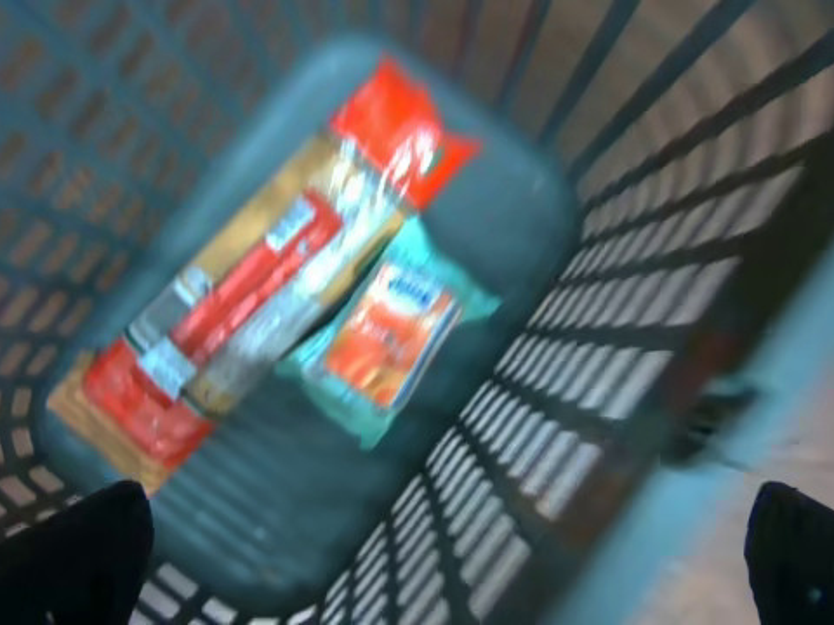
(1) Is the mint-green packet at a distance of less than 100 mm from the tips of the gripper fingers? Answer in JSON.
Solution: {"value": false}
(2) How far ahead along the tool axis is the long red-labelled package located at column 330, row 205 from the TCP? [mm] Answer in JSON.
Solution: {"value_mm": 274}
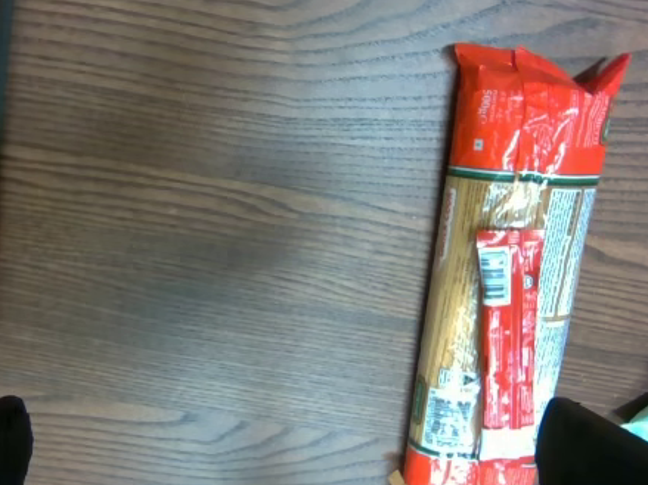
(3) Is the long red-labelled package located at column 532, row 115 at a distance of less than 300 mm from the tips of the gripper fingers? Answer in JSON.
Solution: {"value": true}
